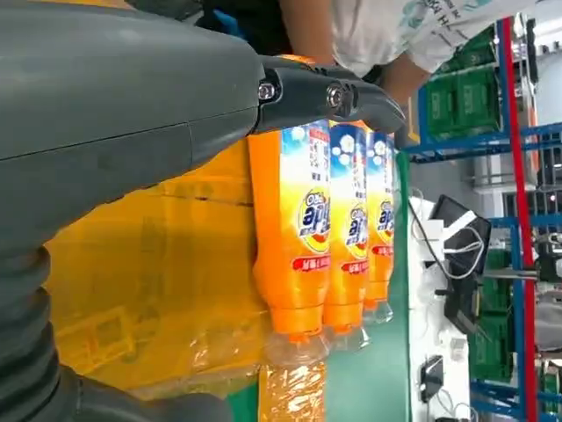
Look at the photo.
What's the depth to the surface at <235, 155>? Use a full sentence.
Seen from the camera, the surface at <235, 155> lies at a depth of 36.7cm.
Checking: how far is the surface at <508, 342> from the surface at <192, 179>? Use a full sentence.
A string stretched from the surface at <508, 342> to the surface at <192, 179> would measure 236.9cm.
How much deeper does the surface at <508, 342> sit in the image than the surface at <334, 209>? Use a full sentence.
Depth-wise, the surface at <508, 342> exceeds the surface at <334, 209> by 166.4cm.
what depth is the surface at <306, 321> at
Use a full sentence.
From the lens, the surface at <306, 321> is about 36.1cm away.
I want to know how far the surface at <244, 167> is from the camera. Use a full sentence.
From where the picture was taken, the surface at <244, 167> is about 37.7cm away.
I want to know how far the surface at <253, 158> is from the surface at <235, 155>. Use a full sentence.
The real-world distance between the surface at <253, 158> and the surface at <235, 155> is approximately 1.9cm.
